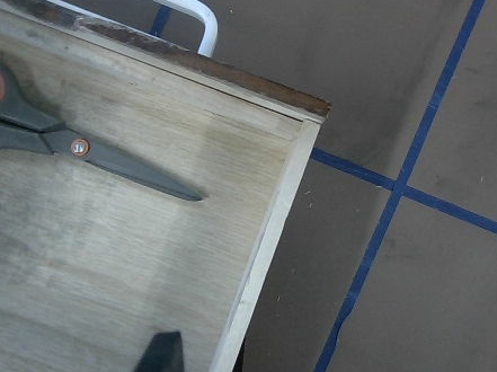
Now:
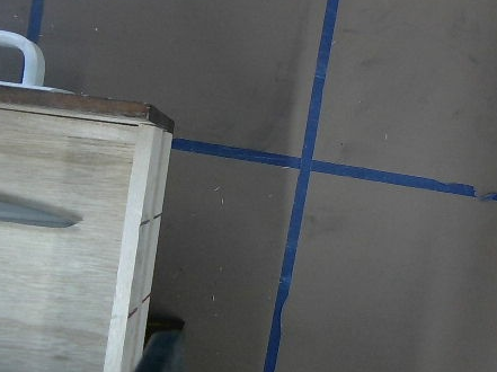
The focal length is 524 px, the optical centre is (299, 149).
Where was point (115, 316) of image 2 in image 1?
[243, 301]
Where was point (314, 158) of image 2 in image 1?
[409, 184]
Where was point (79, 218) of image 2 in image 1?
[205, 194]
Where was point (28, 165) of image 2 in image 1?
[169, 131]
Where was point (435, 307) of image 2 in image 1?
[488, 354]
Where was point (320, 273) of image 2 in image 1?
[387, 297]
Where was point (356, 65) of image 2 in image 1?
[470, 104]
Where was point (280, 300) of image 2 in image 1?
[342, 314]
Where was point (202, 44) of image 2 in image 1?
[328, 49]
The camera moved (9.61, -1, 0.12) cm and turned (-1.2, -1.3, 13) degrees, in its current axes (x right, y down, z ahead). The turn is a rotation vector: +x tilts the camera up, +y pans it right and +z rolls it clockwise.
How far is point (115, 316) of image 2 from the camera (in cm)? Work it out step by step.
In image 1: (243, 301)
Lens distortion: small
With the camera's turn undone = (243, 301) rotated by (1.2, 1.3, -13) degrees = (289, 296)
Shift in x = 289 - 115 = 174 px
Pixels from centre = 289 - 299 = -10 px
Depth = (focal length * move right - pixels from centre * move ahead) / shift = (524 * 9.61 - (-10) * 0.12) / 174 = (5035.64 - (-1.2)) / 174 = 5036.84 / 174 = 28.9 cm
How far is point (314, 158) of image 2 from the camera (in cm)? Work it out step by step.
In image 1: (409, 184)
Lens distortion: small
With the camera's turn undone = (409, 184) rotated by (1.2, 1.3, -13) degrees = (425, 146)
Shift in x = 425 - 314 = 111 px
Pixels from centre = 425 - 299 = 126 px
Depth = (focal length * move right - pixels from centre * move ahead) / shift = (524 * 9.61 - 126 * 0.12) / 111 = (5035.64 - 15.12) / 111 = 5020.52 / 111 = 45.2 cm
